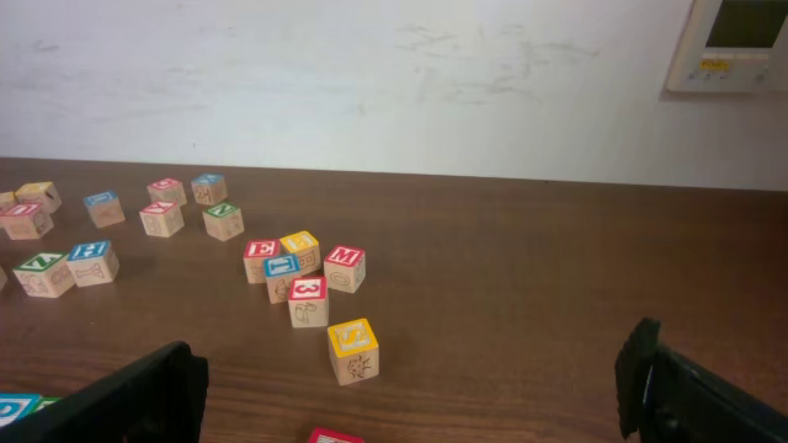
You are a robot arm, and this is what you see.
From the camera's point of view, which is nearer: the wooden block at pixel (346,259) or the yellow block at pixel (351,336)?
Looks like the yellow block.
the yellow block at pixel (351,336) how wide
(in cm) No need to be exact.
It's about 3 centimeters across.
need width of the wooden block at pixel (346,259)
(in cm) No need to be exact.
Looks like 4 centimeters.
